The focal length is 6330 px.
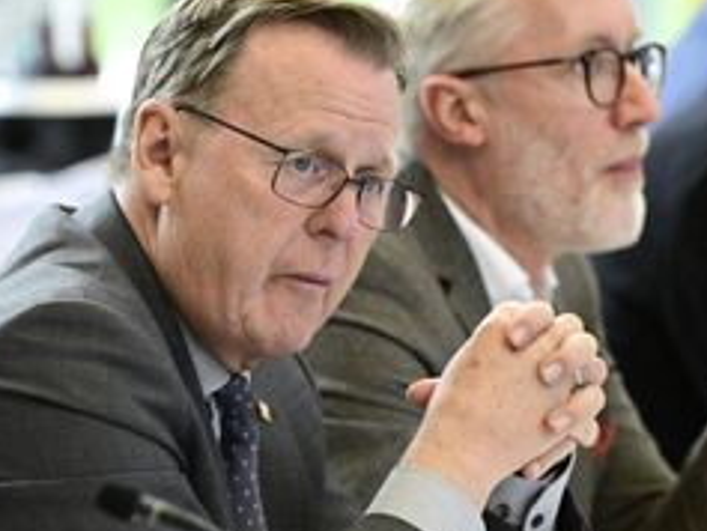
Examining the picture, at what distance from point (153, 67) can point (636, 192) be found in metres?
1.40

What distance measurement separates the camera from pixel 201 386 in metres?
5.35

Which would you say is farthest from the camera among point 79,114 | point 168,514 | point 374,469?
point 79,114

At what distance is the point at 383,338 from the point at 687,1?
801cm

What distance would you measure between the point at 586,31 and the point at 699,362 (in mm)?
1061

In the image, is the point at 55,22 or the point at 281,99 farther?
the point at 55,22

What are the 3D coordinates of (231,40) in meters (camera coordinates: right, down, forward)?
(-0.10, -0.19, 5.32)

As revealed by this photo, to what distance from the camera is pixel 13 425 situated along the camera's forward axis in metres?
4.93

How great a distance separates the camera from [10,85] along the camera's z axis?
13547mm

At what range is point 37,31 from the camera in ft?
45.9

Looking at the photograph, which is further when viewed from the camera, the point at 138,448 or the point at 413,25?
the point at 413,25

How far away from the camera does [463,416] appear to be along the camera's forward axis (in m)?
5.02

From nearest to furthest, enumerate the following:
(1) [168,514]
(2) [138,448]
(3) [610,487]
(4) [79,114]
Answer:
(1) [168,514]
(2) [138,448]
(3) [610,487]
(4) [79,114]

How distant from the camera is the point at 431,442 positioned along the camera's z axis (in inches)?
197

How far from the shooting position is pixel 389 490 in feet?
16.3

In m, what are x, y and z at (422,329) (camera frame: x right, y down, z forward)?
(0.07, 0.06, 6.15)

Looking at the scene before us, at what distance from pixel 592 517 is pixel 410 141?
598mm

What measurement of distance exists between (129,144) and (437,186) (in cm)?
116

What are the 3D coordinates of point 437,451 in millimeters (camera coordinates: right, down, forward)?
(66, 147, 5004)

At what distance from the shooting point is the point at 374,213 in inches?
211

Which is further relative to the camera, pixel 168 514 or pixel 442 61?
pixel 442 61

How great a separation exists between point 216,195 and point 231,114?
0.07 meters

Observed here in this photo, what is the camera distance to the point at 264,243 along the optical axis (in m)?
5.25
